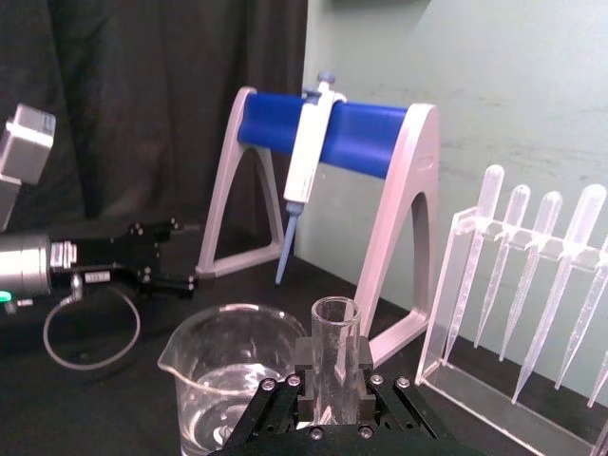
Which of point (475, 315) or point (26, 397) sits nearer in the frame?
point (26, 397)

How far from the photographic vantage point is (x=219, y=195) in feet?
1.803

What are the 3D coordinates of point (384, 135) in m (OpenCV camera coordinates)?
(0.078, -0.090, 0.363)

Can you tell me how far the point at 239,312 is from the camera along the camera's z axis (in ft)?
0.968

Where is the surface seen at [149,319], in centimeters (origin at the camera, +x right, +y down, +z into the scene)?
(-19.3, 11.4, 46.6)

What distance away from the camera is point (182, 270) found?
0.591 metres

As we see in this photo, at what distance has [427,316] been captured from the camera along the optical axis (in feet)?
1.582

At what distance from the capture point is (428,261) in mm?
430

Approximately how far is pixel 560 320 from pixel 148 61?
92.3 cm

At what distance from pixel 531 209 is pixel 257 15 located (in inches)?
26.71

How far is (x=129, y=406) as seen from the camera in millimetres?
346

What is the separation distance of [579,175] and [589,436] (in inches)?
16.48

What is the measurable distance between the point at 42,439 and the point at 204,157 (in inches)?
26.38

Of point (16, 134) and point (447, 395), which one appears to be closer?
point (16, 134)

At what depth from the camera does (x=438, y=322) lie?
370 mm

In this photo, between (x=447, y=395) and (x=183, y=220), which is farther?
(x=183, y=220)

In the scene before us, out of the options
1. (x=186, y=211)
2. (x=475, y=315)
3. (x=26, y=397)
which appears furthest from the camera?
(x=186, y=211)

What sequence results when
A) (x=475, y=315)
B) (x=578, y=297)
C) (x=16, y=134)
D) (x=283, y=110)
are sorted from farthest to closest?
(x=475, y=315) → (x=578, y=297) → (x=283, y=110) → (x=16, y=134)

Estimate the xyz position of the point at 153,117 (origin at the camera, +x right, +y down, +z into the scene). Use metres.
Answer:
(-0.315, -0.234, 0.782)

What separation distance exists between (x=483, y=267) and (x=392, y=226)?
488mm

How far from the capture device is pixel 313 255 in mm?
1091

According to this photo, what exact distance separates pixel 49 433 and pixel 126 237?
0.187 m

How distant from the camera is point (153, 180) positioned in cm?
83.5
